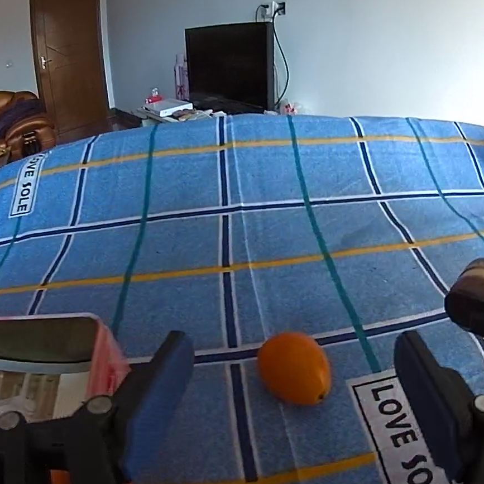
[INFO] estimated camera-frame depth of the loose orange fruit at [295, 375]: 16 centimetres
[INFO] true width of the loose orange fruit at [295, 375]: 4 centimetres
